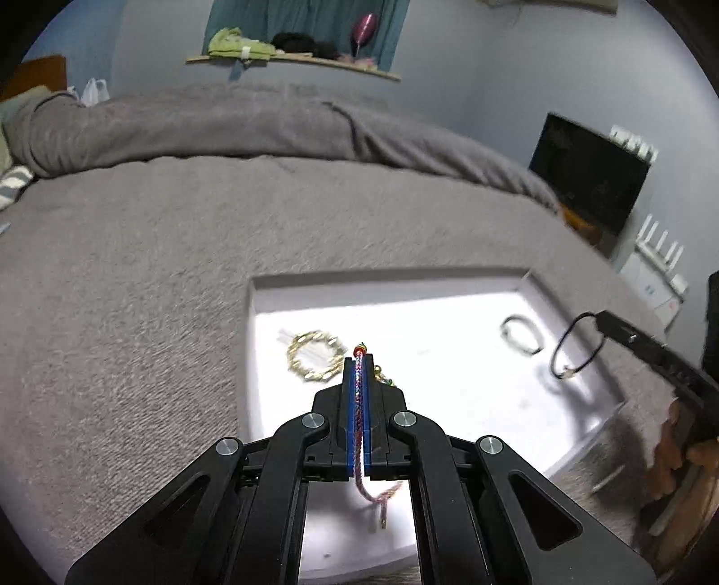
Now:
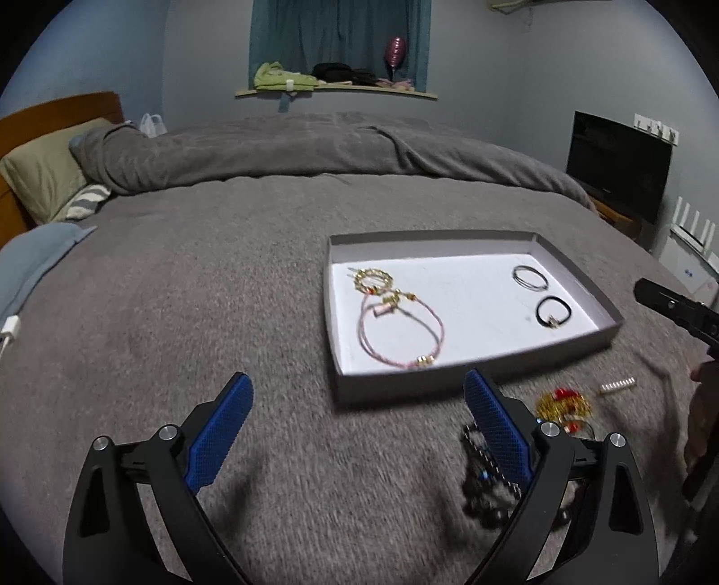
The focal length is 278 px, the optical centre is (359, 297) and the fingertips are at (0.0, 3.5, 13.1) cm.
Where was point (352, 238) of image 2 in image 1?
[285, 281]
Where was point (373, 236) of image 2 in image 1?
[313, 278]
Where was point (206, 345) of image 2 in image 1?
[97, 464]
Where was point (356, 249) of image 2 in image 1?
[289, 294]
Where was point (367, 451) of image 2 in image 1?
out of view
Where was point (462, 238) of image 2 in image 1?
[434, 278]
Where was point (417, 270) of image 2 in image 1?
[376, 327]
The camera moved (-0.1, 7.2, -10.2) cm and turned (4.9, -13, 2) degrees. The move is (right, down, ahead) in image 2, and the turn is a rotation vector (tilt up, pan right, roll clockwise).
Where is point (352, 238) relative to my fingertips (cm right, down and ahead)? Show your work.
Match in image 1: (285, 281)
Lens distortion: small
Corrected for the turn = (285, 281) rotated by (-4.9, 13, -2) degrees = (350, 306)
Disparity in y = 306 − 238 = 68 px
Pixels from centre = 306 − 297 = 9 px
Depth = (focal length × move down − pixels from centre × move ahead) ÷ disparity = (278 × 7.2 − 9 × (-10.2)) ÷ 68 = (2001.6 − (-91.8)) ÷ 68 = 2093.4 ÷ 68 = 30.8 cm
Right of the camera = (x − centre x) × depth ÷ focal length = (352 − 359) × 30.8 ÷ 278 = -0.8 cm
Down from the camera = (y − centre y) × depth ÷ focal length = (238 − 297) × 30.8 ÷ 278 = -6.5 cm
Offset = (right, down, depth) − fingertips = (-0.8, -6.5, 30.8) − (0.0, 3.5, 13.1) = (-0.8, -10.0, 17.7) cm
Between the fingers? no
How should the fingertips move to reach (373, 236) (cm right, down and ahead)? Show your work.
Match in image 1: (313, 278)
Lens distortion: small
Corrected for the turn = (313, 278) rotated by (-4.9, 13, -2) degrees = (376, 302)
Disparity in y = 302 − 236 = 66 px
Pixels from centre = 302 − 297 = 5 px
Depth = (focal length × move down − pixels from centre × move ahead) ÷ disparity = (278 × 7.2 − 5 × (-10.2)) ÷ 66 = (2001.6 − (-51)) ÷ 66 = 2052.6 ÷ 66 = 31.1 cm
Right of the camera = (x − centre x) × depth ÷ focal length = (373 − 359) × 31.1 ÷ 278 = 1.6 cm
Down from the camera = (y − centre y) × depth ÷ focal length = (236 − 297) × 31.1 ÷ 278 = -6.8 cm
Offset = (right, down, depth) − fingertips = (1.6, -6.8, 31.1) − (0.0, 3.5, 13.1) = (1.6, -10.3, 18.0) cm
Between the fingers? no
